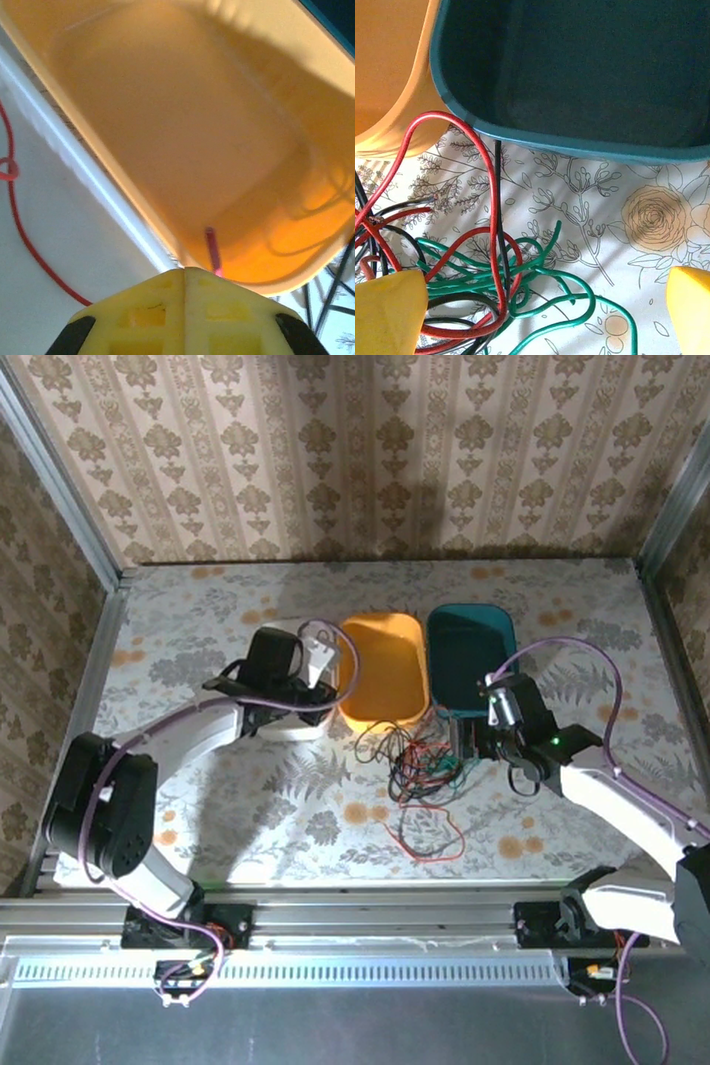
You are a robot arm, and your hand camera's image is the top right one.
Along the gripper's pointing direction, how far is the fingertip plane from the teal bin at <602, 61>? Around 5.6 in.
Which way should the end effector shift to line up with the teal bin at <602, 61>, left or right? Right.
